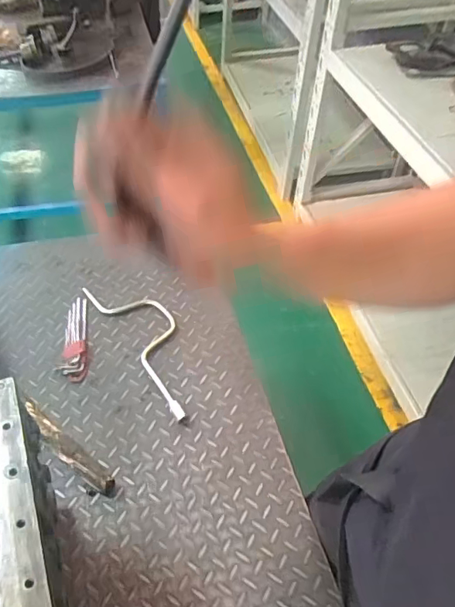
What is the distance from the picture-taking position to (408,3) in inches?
78.95

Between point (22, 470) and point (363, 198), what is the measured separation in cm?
226.7

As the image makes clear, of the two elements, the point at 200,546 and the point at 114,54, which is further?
the point at 114,54

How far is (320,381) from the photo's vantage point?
1775mm

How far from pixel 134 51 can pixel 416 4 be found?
1.02m

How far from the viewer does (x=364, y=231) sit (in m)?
0.37

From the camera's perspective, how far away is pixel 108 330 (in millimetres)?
1023

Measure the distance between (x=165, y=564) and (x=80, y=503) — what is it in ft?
0.57

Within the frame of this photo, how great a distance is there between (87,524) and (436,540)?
0.59 m

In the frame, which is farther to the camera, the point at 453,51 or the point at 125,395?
the point at 453,51

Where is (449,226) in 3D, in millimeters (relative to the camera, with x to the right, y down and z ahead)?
(170, -56, 411)

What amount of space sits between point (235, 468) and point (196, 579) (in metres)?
0.20

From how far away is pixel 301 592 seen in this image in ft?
2.23

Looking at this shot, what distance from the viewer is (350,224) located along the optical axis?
0.38 meters

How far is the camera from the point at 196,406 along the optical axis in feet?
2.97

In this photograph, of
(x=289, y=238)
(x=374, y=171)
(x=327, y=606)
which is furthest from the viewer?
(x=374, y=171)

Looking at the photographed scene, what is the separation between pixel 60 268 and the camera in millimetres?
1140

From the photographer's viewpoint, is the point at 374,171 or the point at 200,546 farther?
the point at 374,171

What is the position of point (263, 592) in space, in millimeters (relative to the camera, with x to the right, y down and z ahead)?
(54, 429, 679)

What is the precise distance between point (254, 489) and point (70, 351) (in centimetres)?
45.2

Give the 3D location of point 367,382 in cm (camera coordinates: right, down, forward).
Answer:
(49.7, 29.0, 178.2)

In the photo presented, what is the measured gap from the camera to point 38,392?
2.911ft

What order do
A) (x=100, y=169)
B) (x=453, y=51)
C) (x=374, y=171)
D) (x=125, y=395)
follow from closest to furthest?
(x=100, y=169), (x=125, y=395), (x=453, y=51), (x=374, y=171)
